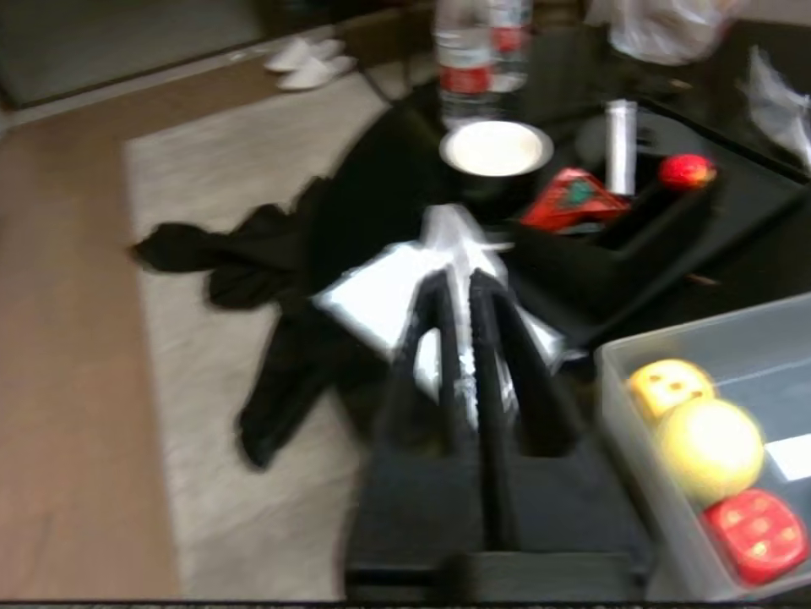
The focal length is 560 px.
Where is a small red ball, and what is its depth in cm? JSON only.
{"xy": [686, 171], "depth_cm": 47.4}
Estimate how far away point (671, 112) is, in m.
0.680
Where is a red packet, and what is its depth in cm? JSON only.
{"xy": [572, 195], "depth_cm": 49.5}
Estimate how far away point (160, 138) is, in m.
1.590
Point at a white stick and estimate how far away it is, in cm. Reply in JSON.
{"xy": [619, 145], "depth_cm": 53.9}
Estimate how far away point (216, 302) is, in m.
1.144
